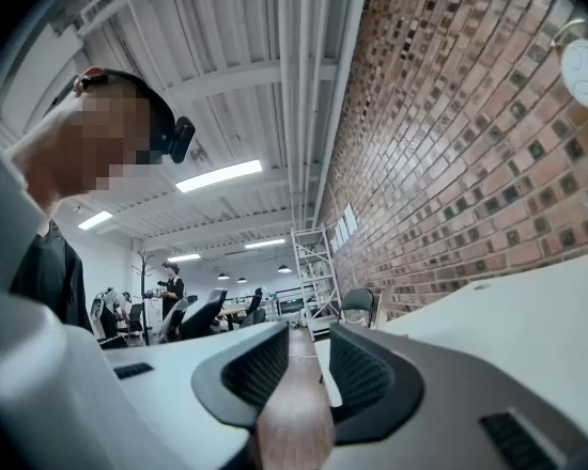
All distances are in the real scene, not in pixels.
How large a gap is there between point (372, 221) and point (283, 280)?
381.8 cm

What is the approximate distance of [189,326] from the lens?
154 millimetres

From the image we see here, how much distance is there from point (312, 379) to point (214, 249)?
446.2cm

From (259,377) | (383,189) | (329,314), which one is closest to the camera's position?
(259,377)

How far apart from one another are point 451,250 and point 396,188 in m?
0.482

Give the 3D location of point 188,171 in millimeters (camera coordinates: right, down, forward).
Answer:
(-1827, -1099, 2493)

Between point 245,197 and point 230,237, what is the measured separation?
1.727 metres

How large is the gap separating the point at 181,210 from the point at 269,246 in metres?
2.524

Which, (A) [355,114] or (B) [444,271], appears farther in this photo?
(A) [355,114]

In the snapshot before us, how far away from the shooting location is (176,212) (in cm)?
343.1

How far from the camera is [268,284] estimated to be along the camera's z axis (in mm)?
4620

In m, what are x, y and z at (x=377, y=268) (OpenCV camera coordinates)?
(0.683, 0.274, 1.198)

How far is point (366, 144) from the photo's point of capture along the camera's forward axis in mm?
1059

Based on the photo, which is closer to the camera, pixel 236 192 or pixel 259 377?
pixel 259 377

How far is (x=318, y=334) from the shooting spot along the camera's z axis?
8.402ft

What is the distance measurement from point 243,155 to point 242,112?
750mm

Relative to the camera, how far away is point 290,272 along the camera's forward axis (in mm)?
4670

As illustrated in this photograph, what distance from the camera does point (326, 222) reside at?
2.861 meters

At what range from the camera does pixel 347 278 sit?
6.724 ft

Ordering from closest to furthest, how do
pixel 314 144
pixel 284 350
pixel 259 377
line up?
pixel 259 377 → pixel 284 350 → pixel 314 144

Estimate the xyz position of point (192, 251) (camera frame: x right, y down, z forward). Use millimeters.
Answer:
(-3259, 505, 4829)

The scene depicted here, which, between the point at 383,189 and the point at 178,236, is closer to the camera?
the point at 383,189

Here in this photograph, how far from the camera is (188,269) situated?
486.8cm
